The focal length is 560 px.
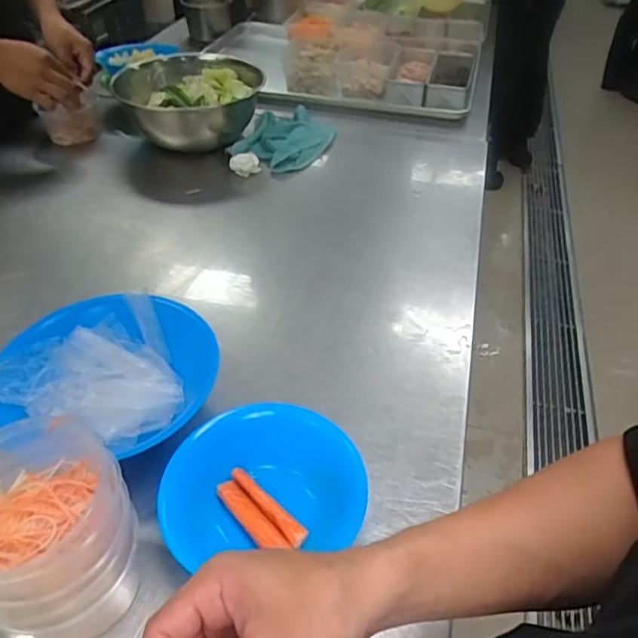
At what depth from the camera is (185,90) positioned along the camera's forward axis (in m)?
1.081

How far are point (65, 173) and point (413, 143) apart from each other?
62.1 centimetres

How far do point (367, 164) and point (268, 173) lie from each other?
0.186 meters

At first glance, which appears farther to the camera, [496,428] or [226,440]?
[496,428]

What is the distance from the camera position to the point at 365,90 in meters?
1.192

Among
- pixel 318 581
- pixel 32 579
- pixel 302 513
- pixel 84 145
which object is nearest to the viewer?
pixel 318 581

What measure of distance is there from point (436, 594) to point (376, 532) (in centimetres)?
20.5

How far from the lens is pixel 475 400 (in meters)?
1.874

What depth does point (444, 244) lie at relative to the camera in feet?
2.682

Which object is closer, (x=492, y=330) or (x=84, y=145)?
(x=84, y=145)

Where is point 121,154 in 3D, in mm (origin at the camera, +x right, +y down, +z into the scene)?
(-344, -288, 974)

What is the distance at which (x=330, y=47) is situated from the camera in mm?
1234

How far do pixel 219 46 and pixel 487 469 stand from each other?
1288 mm

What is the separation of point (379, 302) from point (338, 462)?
11.26 inches

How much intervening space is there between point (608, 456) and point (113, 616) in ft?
1.288

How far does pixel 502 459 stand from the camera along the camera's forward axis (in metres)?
1.571

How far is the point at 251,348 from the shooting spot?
0.668 metres

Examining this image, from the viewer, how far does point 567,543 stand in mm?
319

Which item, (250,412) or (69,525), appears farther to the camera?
(250,412)

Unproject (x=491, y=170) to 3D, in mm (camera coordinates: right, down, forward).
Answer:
(764, -657, 2471)

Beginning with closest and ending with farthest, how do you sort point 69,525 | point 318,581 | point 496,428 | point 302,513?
point 318,581 → point 69,525 → point 302,513 → point 496,428

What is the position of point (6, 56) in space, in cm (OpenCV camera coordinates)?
(-48.9, -41.1, 87.2)

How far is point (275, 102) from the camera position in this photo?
1.112m
